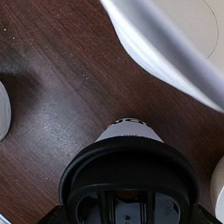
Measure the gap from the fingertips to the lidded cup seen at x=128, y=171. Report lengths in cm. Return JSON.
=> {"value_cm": 3.5}
